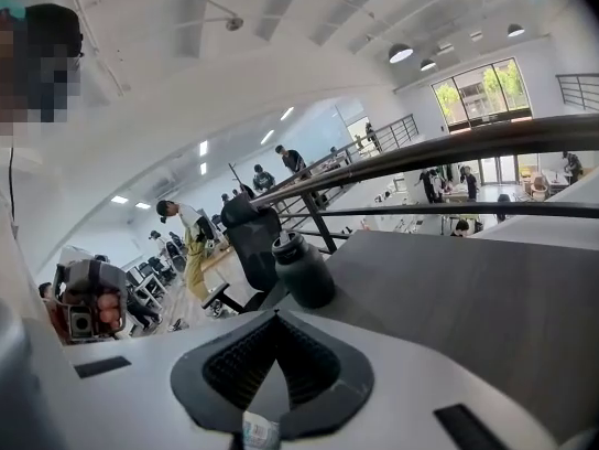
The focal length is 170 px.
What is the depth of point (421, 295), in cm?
30.1
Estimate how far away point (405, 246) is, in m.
0.45
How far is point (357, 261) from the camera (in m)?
0.53
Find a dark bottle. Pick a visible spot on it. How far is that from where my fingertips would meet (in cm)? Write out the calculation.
Where the fingertips would meet: pixel (268, 312), depth ≈ 10.7 cm
Dark bottle: pixel (304, 269), depth ≈ 40.9 cm
Ahead = object depth − fingertip depth = 40.9 − 10.7 = 30.2 cm
Right of the fingertips ≈ 7.1 cm
Down from the fingertips ≈ 3.7 cm
Straight-line distance = √(ahead² + right² + down²) = √(30.2² + 7.1² + 3.7²) = 31.2 cm
